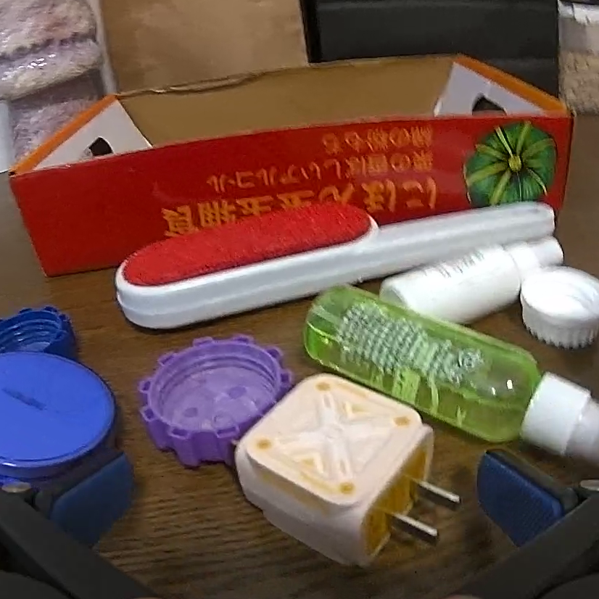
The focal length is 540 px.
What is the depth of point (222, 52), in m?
0.490
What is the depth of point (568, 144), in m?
0.279
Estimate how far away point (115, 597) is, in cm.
6.2
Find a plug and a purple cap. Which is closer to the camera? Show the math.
Plug: pixel (335, 472), depth ≈ 13.6 cm
Purple cap: pixel (213, 399), depth ≈ 18.5 cm
Comparison: 13.6 < 18.5
Closer to the camera: plug
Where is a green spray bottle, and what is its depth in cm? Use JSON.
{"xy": [425, 373], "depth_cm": 17.5}
